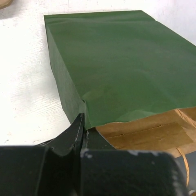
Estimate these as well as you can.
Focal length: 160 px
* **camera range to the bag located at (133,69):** 19 cm
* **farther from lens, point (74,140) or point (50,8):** point (50,8)
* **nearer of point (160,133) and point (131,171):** point (131,171)
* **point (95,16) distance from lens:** 34 cm
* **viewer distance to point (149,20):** 33 cm
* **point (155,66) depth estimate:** 20 cm
